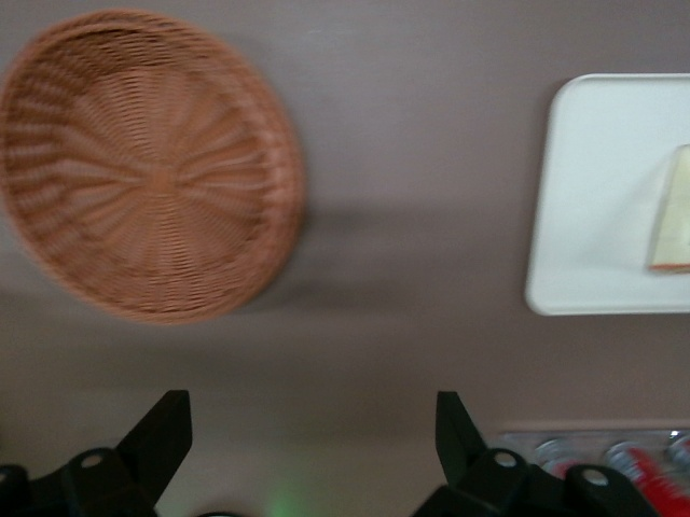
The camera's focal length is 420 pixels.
Prompt: What's the fingertip-to-target distance if the target is the basket at x=147, y=162? (Unit: millimeters)
Response: 365

Prompt: Is the tray at x=592, y=193 to the gripper's left or to its right?
Response: right

Prompt: How much does the wrist need to advance for the fingertips to be even with the tray at x=592, y=193? (Unit: millimeters)
Response: 312

